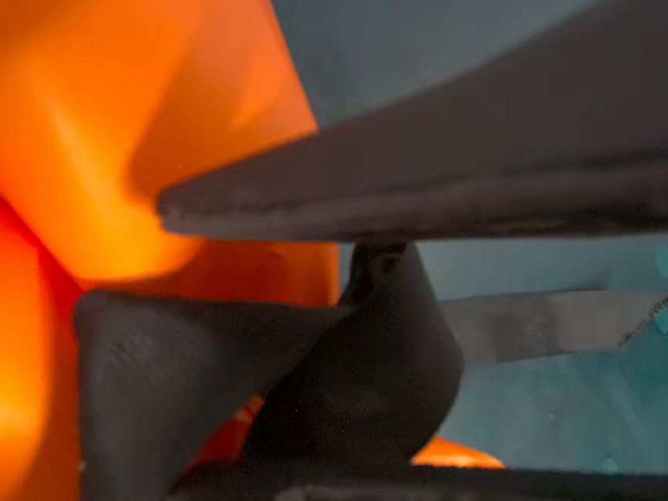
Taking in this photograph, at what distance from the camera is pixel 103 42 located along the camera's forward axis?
6.2cm

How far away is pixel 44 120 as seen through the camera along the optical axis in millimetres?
58

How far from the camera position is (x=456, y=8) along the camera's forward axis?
0.782 feet

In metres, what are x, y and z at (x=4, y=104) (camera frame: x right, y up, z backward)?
(-0.038, 0.016, -0.056)

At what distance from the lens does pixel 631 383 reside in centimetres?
26.6

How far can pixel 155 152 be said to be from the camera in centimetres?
6.9

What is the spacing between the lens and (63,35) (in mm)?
58

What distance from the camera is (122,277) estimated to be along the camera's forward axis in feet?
0.229

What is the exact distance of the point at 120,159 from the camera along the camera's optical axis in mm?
65

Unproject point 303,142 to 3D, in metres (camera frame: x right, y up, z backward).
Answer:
(-0.004, 0.011, -0.060)

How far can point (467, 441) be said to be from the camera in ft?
0.649
